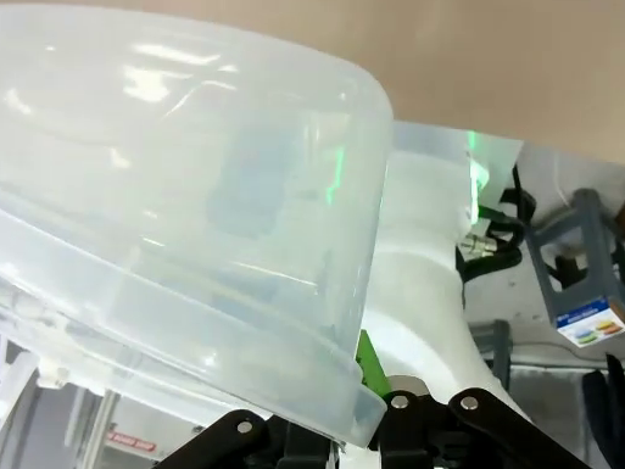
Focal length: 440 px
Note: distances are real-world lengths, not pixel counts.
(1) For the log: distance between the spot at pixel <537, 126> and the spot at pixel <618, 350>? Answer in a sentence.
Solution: It's about 265.0 centimetres.
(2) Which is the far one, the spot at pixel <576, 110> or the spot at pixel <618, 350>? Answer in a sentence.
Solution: The spot at pixel <618, 350> is further.
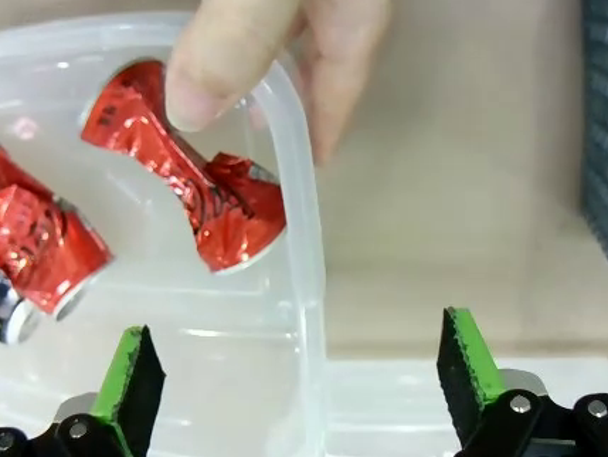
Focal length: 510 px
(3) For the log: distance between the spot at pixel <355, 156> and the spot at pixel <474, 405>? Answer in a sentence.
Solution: It's about 28.0 centimetres.
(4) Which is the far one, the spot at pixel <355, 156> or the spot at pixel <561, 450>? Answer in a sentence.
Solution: The spot at pixel <355, 156> is further.
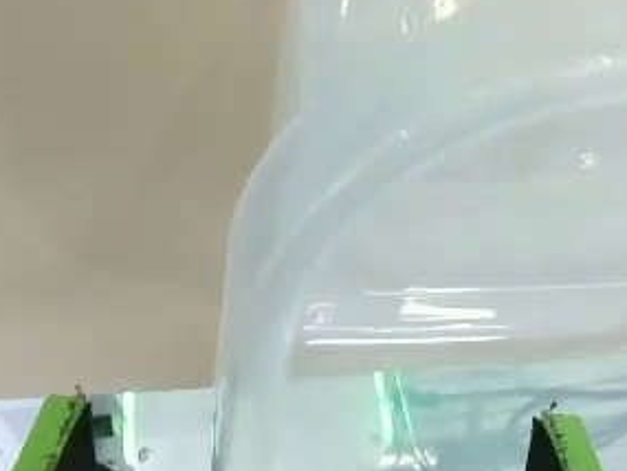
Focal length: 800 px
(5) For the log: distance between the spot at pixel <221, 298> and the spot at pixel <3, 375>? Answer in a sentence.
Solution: It's about 8.3 centimetres.
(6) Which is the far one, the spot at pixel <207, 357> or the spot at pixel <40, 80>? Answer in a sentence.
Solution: The spot at pixel <207, 357> is further.
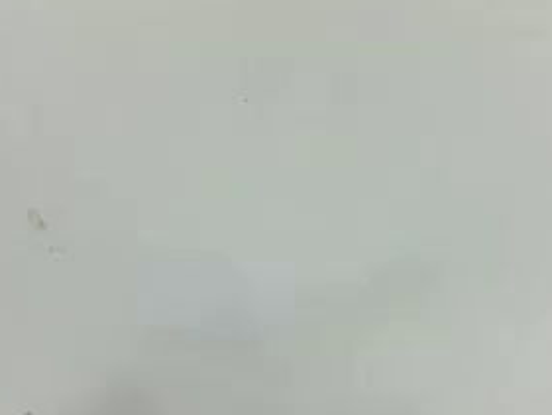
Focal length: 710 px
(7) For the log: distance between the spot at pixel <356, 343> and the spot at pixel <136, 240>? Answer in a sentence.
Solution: It's about 7.8 centimetres.
